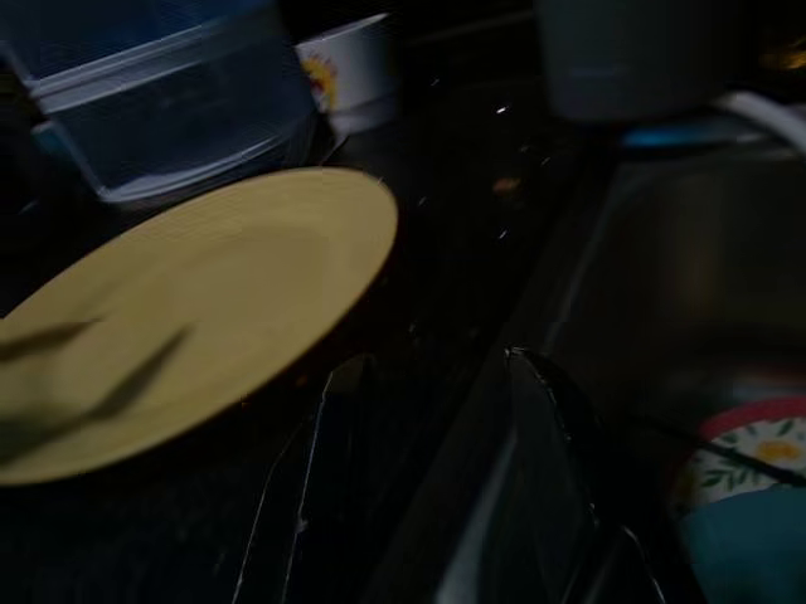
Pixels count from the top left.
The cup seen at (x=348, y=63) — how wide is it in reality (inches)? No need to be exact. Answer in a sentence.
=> The real-world width of the cup seen at (x=348, y=63) is close to 3 inches.
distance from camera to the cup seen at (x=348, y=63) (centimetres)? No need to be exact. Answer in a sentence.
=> Along the camera's viewing axis, the cup seen at (x=348, y=63) is 42 centimetres out.
